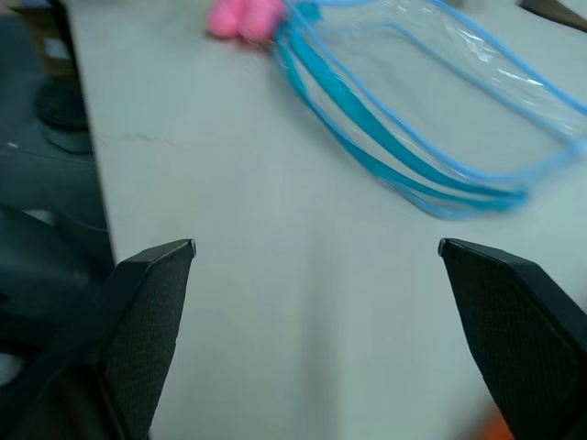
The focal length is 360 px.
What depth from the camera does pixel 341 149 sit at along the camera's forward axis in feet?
0.882

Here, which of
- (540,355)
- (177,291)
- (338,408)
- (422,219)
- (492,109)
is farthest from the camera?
(492,109)

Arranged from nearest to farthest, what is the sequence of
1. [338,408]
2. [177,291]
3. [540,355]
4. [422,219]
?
1. [540,355]
2. [177,291]
3. [338,408]
4. [422,219]

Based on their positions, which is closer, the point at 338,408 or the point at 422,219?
the point at 338,408

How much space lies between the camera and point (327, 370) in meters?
0.171

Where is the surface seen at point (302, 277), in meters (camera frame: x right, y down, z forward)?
(0.007, 0.032, 0.202)

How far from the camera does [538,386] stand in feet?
0.208

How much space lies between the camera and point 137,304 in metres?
0.065

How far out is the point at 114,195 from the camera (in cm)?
22.9

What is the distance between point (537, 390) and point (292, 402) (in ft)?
0.379

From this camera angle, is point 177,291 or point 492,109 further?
point 492,109

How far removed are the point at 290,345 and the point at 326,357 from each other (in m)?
0.019

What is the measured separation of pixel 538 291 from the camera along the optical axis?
6.7 cm

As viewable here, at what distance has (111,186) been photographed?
234 mm

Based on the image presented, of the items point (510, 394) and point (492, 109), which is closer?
point (510, 394)

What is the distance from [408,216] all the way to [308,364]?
0.118m

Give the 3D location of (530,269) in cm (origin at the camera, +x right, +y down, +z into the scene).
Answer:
(4.9, 1.0, 7.3)

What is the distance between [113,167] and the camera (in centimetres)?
24.5

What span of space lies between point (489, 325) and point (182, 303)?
0.073 meters

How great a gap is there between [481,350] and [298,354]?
0.107 m

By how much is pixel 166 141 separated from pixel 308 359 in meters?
0.183

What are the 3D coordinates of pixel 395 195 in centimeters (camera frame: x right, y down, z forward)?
(7.3, -1.6, 24.6)

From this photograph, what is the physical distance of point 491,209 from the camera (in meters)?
0.249
